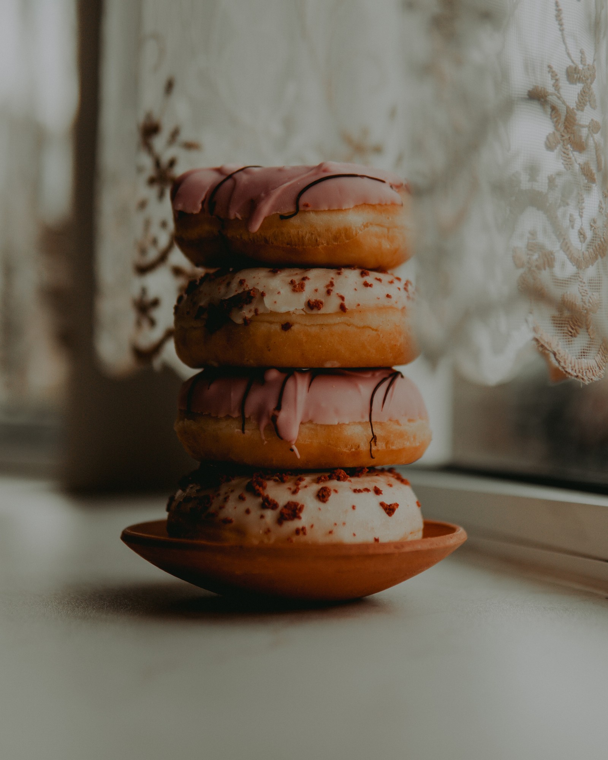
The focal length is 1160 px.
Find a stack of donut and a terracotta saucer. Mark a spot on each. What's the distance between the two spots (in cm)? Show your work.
Stack of donut: pixel (295, 357), depth: about 42.2 cm
Terracotta saucer: pixel (293, 562), depth: about 40.1 cm
Difference in the image plane: about 7.1 cm
Depth difference = 42.2 - 40.1 = 2.1 cm
Straight-line distance = sqrt(difference in the image plane^2 + depth difference^2) = sqrt(7.1^2 + 2.1^2) = 7.4 cm
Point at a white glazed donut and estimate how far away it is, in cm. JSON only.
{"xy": [295, 507], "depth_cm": 41.0}
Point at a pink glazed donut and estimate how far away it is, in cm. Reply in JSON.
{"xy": [302, 418], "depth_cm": 42.0}
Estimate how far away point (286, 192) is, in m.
0.424
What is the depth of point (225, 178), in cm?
44.0
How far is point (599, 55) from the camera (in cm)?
44.8
